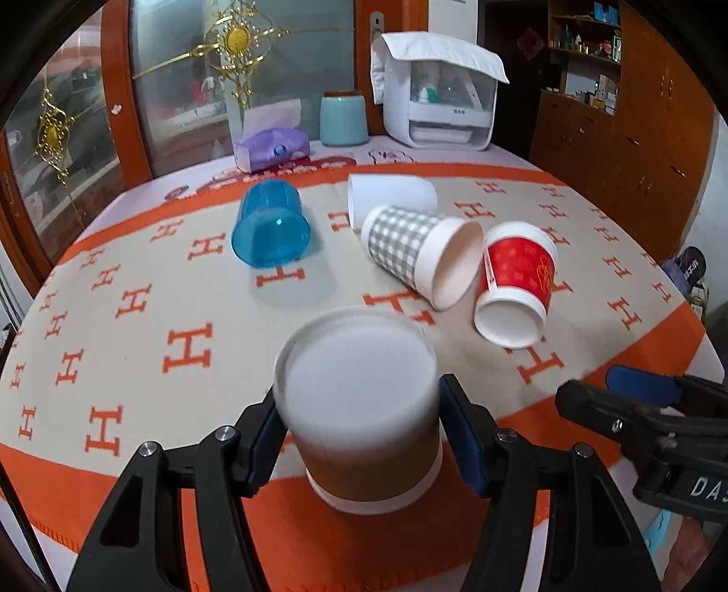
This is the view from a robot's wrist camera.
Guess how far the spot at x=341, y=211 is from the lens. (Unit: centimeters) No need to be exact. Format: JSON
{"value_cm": 33}
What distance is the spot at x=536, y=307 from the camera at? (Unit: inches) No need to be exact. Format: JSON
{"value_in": 6}
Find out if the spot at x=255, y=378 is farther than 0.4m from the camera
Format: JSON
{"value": false}
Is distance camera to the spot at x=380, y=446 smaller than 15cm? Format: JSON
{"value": true}
